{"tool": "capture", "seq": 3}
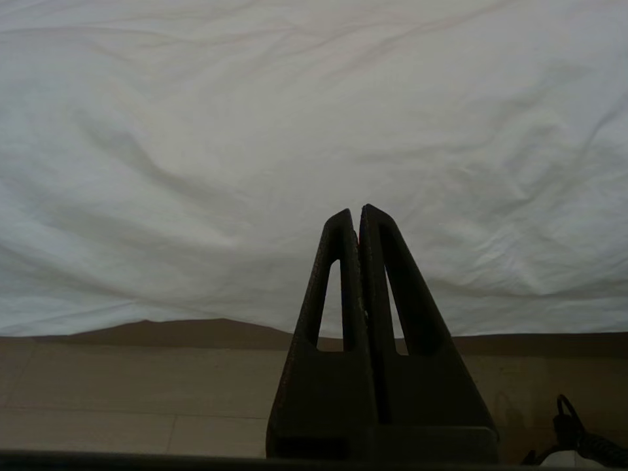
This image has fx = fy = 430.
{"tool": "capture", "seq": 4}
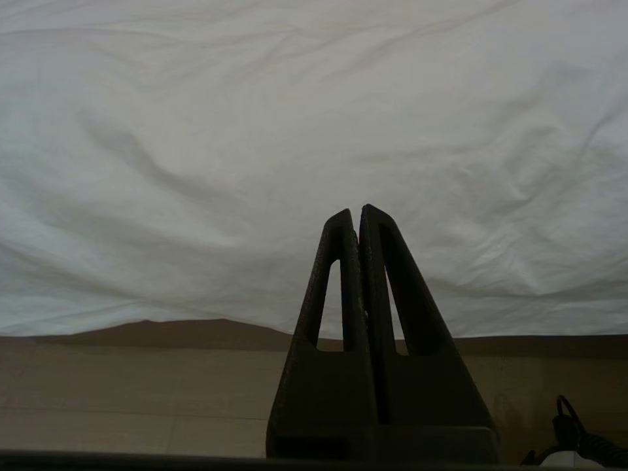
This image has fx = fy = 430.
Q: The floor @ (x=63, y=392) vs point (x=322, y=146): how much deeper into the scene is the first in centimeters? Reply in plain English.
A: The floor @ (x=63, y=392) is 46.8 centimetres farther back.
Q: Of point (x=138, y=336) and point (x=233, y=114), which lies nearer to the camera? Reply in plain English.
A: The nearer one is point (x=233, y=114).
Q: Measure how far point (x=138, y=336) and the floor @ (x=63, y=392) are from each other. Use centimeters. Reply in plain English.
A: Somewhere around 15.9 centimetres.
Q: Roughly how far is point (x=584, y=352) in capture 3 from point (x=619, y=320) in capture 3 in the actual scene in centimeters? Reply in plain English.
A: 46.7 centimetres or so.
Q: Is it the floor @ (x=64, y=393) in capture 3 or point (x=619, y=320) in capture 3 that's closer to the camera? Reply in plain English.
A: That would be point (x=619, y=320) in capture 3.
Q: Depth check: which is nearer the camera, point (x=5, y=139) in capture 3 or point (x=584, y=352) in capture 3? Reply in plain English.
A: Looks like point (x=5, y=139) in capture 3.
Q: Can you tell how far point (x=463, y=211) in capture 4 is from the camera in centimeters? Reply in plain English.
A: Around 33.0 centimetres.
